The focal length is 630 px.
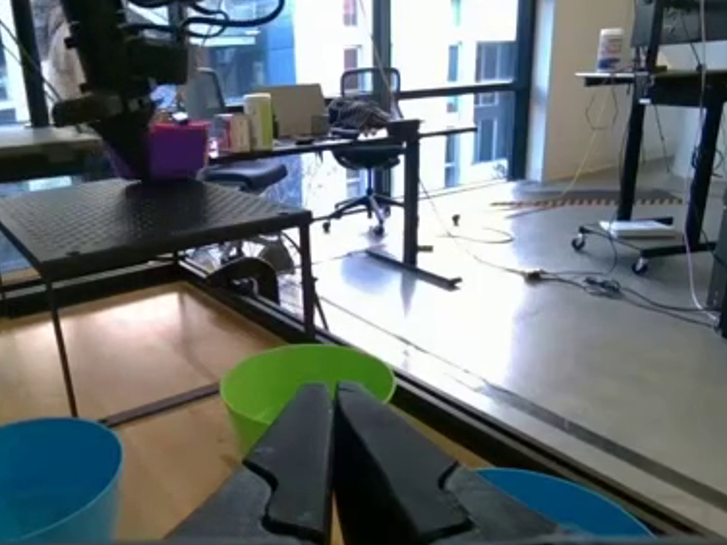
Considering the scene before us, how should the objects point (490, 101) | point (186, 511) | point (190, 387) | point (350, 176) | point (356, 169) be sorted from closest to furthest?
point (186, 511) → point (190, 387) → point (356, 169) → point (350, 176) → point (490, 101)

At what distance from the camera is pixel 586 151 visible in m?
5.680

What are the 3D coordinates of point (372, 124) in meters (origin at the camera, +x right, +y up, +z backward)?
(0.031, 0.759, -3.307)

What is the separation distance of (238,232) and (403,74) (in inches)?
176.24

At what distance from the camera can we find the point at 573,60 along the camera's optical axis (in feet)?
17.811

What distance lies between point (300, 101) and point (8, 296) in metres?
2.111

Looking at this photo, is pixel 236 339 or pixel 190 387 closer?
pixel 190 387

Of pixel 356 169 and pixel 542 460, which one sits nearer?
pixel 542 460

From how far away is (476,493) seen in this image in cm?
6.7

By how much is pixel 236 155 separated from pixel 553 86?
3.697m

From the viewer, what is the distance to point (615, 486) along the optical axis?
1.219 feet

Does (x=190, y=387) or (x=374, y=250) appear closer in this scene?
(x=190, y=387)

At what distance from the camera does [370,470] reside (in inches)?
2.95

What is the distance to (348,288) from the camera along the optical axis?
3447 millimetres

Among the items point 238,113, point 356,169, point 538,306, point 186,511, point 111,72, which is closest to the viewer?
point 186,511

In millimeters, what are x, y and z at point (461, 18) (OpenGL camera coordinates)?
(702, 1891, -4901)

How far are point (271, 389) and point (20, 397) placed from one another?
22.3 cm

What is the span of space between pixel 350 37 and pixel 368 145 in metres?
1.462

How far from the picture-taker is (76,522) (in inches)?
11.41

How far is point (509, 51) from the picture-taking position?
528.4cm

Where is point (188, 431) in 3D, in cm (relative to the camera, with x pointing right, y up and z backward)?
(-13.1, -11.9, -45.0)

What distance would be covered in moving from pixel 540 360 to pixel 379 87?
2.394 meters

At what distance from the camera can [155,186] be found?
663 millimetres
